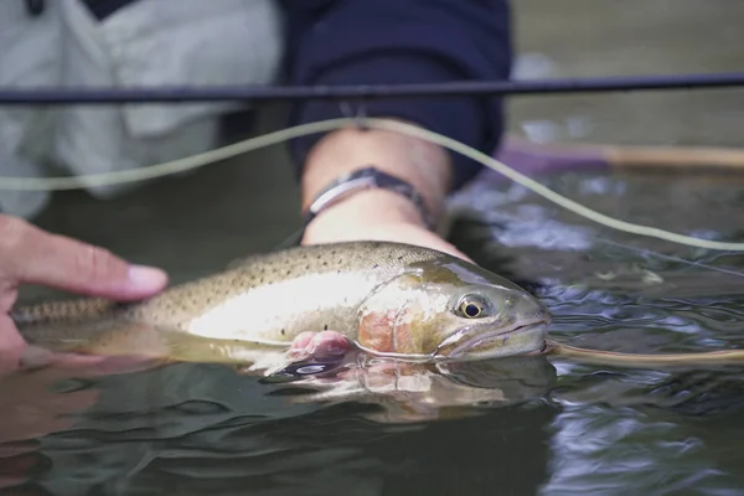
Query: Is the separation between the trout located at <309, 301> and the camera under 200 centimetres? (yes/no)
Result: Yes
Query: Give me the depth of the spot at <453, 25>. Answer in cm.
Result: 120.9 centimetres
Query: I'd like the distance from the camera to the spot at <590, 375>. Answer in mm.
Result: 853 millimetres
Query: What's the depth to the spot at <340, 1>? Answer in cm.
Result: 125.0 centimetres
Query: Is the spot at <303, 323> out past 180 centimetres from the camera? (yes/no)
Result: No
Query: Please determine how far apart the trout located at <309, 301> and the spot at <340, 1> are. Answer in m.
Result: 0.411 metres
